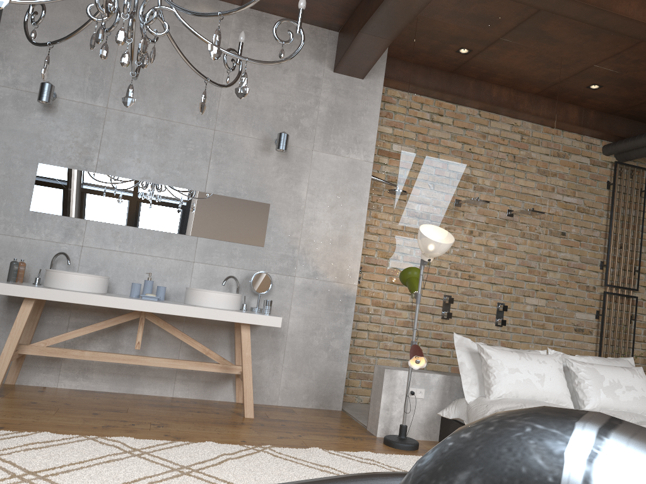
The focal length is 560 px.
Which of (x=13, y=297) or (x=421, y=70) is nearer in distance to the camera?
(x=13, y=297)

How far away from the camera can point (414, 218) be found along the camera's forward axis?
177 inches

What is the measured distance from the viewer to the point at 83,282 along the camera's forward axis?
396cm

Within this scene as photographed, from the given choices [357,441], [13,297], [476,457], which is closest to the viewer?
[476,457]

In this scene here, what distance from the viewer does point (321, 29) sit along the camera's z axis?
16.6 feet

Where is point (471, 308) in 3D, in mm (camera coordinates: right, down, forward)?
(1218, 546, 4587)

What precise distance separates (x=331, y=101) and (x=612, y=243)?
2820 millimetres

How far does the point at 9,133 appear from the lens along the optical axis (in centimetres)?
430

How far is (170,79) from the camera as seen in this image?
15.3 feet

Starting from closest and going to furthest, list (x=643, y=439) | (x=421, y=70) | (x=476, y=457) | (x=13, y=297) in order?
(x=643, y=439) < (x=476, y=457) < (x=13, y=297) < (x=421, y=70)

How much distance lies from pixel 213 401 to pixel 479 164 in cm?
294

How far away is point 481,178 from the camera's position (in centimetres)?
468

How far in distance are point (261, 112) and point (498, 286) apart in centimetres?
250

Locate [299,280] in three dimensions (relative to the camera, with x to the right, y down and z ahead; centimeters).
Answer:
(-20, 34, 486)

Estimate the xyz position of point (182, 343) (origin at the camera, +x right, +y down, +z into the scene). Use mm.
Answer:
(-1149, 830, 4558)

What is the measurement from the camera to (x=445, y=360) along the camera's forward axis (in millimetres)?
4495

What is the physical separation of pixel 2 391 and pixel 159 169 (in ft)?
6.56

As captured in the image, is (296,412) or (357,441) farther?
(296,412)

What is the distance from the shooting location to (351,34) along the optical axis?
4.64 meters

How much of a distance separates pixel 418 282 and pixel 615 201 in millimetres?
2209

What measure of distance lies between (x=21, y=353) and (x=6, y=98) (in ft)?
6.41

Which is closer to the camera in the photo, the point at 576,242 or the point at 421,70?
the point at 421,70

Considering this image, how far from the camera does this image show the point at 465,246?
4606mm
